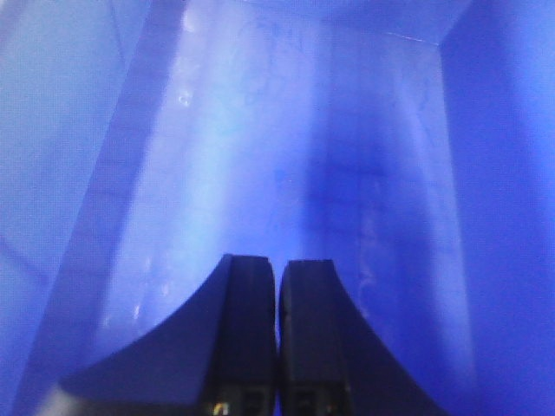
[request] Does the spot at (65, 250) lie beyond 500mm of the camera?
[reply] no
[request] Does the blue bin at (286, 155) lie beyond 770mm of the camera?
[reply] no
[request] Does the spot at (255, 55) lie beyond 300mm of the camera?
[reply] yes
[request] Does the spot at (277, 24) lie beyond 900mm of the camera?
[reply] no
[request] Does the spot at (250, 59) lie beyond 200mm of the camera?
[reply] yes
